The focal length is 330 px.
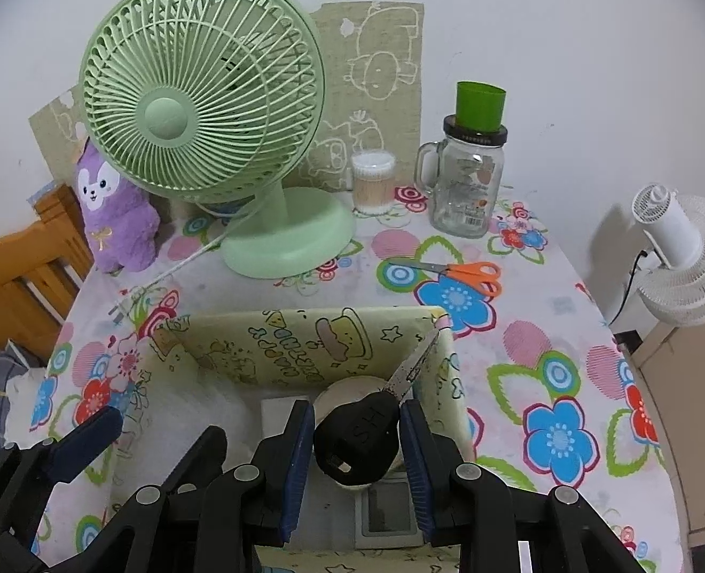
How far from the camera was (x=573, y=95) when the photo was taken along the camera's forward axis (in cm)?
37.7

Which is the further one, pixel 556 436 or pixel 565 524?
pixel 556 436

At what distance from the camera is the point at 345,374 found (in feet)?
0.763

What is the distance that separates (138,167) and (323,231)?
8.69 inches

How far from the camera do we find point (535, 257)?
367 mm

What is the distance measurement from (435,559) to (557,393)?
8.10 inches

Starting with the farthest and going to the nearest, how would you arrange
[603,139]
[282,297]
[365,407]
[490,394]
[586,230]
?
1. [586,230]
2. [603,139]
3. [282,297]
4. [490,394]
5. [365,407]

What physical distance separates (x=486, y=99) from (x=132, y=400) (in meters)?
0.387

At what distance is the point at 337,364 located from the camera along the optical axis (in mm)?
225

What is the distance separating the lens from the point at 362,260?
1.219 ft

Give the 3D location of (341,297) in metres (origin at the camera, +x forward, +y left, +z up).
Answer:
(0.337, 0.012, -0.011)

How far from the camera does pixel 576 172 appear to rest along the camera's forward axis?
485 millimetres

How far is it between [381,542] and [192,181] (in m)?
0.298

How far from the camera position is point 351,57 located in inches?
13.77

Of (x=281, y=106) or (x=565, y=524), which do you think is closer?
(x=565, y=524)

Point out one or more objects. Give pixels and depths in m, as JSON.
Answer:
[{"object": "black-headed key", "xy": [359, 434], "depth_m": 0.105}]

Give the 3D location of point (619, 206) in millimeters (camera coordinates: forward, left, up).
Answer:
(538, -587, 200)

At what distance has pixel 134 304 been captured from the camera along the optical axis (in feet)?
1.168
